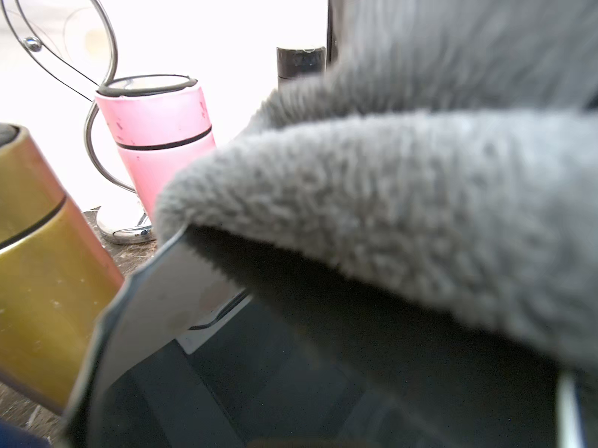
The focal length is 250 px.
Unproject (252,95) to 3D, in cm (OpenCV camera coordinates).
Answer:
(-11.3, -29.9, 63.1)

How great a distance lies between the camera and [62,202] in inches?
4.67

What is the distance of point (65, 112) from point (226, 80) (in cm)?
29.1

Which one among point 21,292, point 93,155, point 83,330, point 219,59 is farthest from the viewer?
point 219,59

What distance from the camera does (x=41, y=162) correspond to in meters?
0.112

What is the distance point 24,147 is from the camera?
10.5 centimetres

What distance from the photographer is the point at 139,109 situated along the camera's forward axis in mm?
151

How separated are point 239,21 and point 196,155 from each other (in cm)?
51.2

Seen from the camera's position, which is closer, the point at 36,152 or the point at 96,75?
the point at 36,152

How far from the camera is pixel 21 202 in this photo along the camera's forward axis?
101mm

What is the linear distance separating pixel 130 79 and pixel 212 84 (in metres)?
0.433

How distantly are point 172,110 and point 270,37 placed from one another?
1.856 ft

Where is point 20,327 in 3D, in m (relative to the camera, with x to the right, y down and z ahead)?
(-0.114, 0.040, 0.111)

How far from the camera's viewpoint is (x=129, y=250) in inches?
14.90

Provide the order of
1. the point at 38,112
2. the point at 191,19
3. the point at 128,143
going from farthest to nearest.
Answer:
the point at 191,19 > the point at 38,112 > the point at 128,143

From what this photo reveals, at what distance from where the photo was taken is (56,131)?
16.79 inches

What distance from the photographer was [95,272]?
13.4cm

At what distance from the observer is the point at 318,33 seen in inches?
26.95

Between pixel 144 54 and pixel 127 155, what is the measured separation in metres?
0.409

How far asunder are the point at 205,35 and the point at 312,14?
0.305 metres

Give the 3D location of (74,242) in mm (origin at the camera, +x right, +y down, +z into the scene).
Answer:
(-102, 8, 122)

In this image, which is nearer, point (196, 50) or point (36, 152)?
point (36, 152)

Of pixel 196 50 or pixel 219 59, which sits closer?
pixel 196 50
